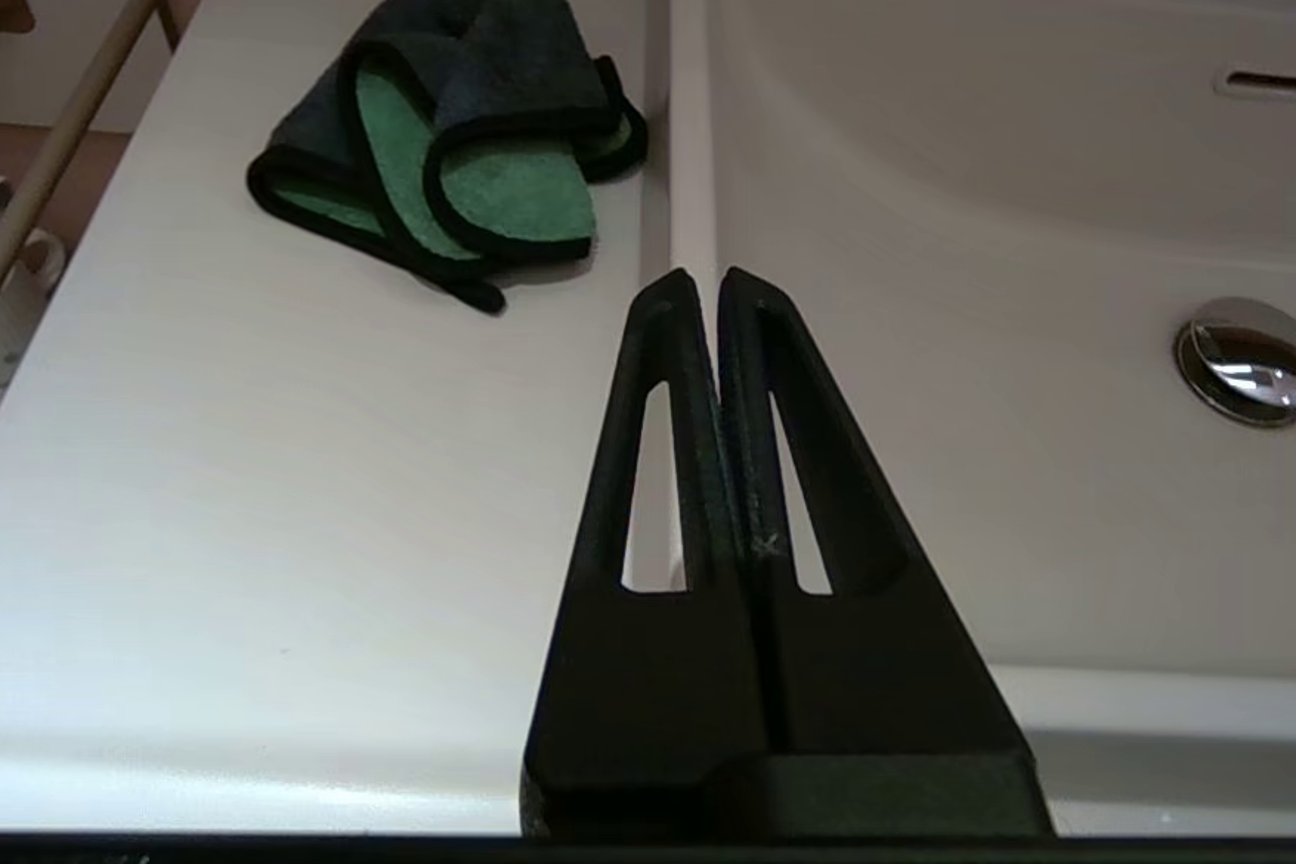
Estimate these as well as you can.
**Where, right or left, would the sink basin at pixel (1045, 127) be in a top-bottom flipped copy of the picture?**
right

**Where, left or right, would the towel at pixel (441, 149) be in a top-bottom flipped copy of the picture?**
left

